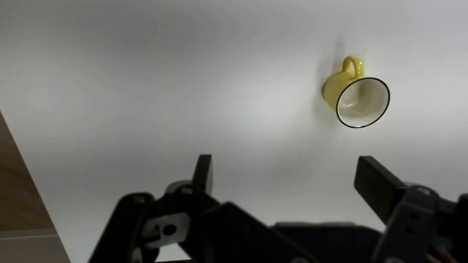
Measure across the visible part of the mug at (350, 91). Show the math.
Actual size ≈ 11.9 cm
Edges: (333, 74), (379, 118)
Apparent size = sqrt((379 - 333)^2 + (118 - 74)^2) = 64 px
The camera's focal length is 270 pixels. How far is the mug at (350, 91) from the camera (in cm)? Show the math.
Depth = focal length * actual size / apparent size = 270 * 11.9 / 64 = 50.2 cm
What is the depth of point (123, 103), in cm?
54.2
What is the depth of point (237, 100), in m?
0.554
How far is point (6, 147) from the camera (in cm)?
153.7
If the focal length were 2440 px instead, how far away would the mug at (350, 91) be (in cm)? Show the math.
Depth = focal length * actual size / apparent size = 2440 * 11.9 / 64 = 453.7 cm
